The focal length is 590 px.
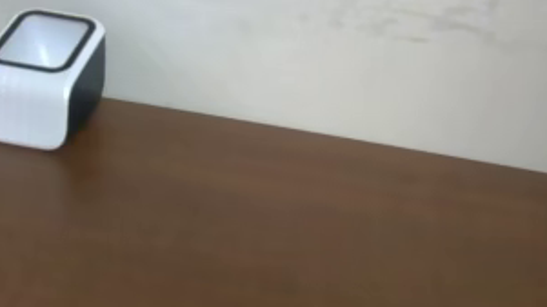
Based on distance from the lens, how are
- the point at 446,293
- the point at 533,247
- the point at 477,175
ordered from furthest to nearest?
the point at 477,175, the point at 533,247, the point at 446,293

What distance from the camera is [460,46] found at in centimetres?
57.5

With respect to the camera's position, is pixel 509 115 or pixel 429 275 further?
pixel 509 115

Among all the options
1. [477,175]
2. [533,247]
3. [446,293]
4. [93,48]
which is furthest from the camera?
[477,175]

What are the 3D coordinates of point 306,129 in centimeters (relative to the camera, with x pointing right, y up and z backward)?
(3.5, 2.4, -63.1)

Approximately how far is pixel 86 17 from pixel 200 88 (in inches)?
5.25

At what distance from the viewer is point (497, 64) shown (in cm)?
57.9

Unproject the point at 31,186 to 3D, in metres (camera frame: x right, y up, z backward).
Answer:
(-0.189, -0.026, -0.460)

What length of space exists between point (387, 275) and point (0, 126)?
1.134ft

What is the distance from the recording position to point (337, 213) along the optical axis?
1.600 ft

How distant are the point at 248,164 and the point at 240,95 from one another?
4.21 inches

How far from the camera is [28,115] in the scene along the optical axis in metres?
0.500

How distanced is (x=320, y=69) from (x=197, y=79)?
0.421 feet

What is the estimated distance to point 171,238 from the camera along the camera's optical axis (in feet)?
1.388

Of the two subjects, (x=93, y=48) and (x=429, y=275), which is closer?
(x=429, y=275)

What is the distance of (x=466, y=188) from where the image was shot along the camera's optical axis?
564mm

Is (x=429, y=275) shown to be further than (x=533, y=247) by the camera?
No

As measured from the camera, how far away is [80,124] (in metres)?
0.553

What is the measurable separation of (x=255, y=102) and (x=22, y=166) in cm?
24.1

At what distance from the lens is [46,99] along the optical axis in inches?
19.43

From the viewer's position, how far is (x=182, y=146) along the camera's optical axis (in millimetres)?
559

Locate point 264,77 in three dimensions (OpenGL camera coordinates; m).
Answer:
(-0.009, 0.077, -0.611)

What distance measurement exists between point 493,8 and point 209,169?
30.3 cm
